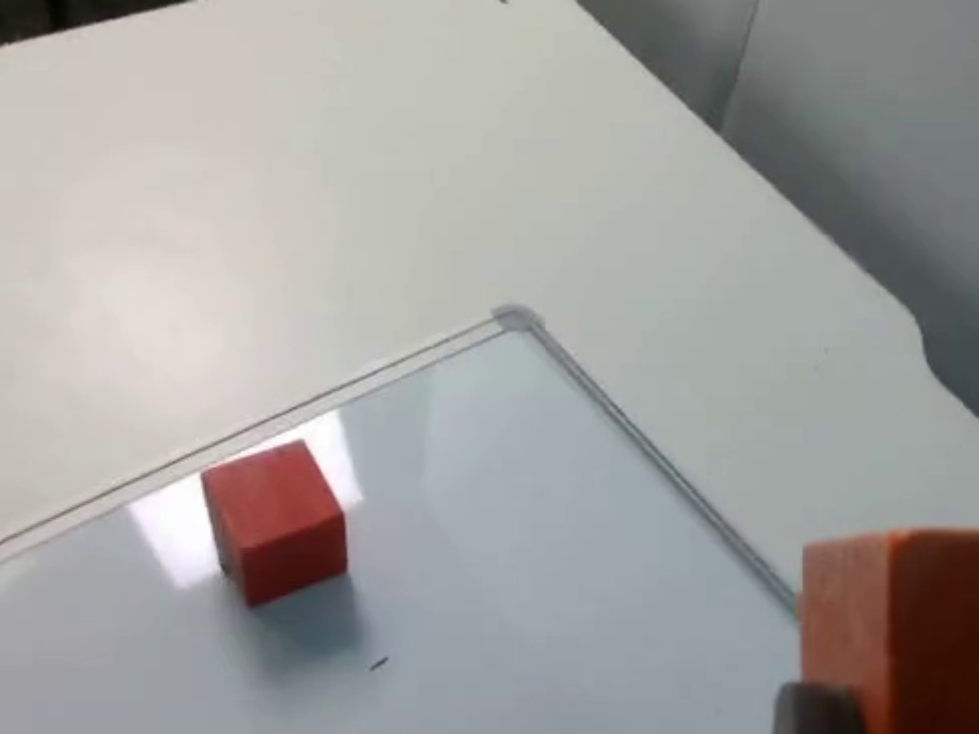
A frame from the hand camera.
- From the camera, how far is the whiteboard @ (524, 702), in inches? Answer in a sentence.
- The whiteboard @ (524, 702) has a depth from the camera of 22.6 in.
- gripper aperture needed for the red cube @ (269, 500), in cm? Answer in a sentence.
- The red cube @ (269, 500) has a width of 5.7 cm.
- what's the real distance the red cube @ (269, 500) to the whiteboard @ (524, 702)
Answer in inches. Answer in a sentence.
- As the crow flies, the red cube @ (269, 500) to the whiteboard @ (524, 702) is 5.9 in.
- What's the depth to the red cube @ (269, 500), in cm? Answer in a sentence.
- Relative to the camera, the red cube @ (269, 500) sits at a depth of 55.5 cm.
